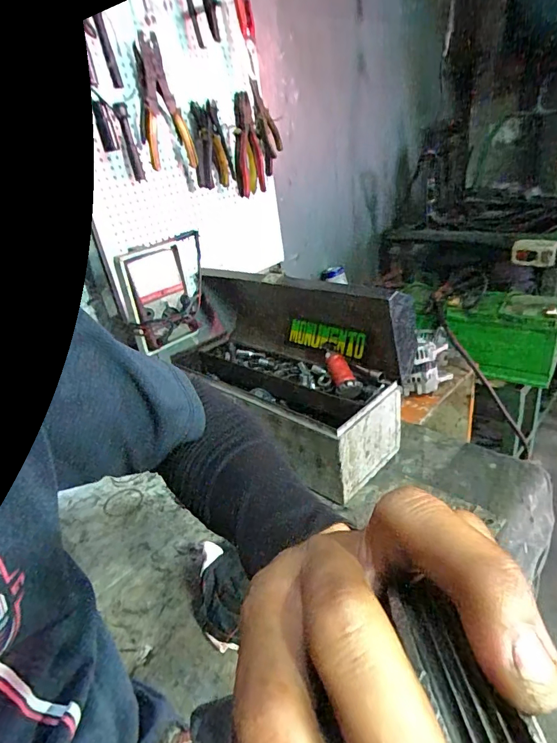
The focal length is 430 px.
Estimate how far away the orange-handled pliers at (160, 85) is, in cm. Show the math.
Opposite edges: (151, 32), (193, 168)
Physical size across the view ≈ 26.3 cm
Size in the image = √((193 - 151)² + (168 - 32)²) = 142 px
Depth = focal length × physical size / size in the image = 430 × 26.3 / 142 = 79.6 cm
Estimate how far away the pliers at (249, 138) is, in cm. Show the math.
Opposite edges: (241, 91), (248, 197)
Physical size across the view ≈ 23.2 cm
Size in the image = √((248 - 241)² + (197 - 91)²) = 106 px
Depth = focal length × physical size / size in the image = 430 × 23.2 / 106 = 94.1 cm
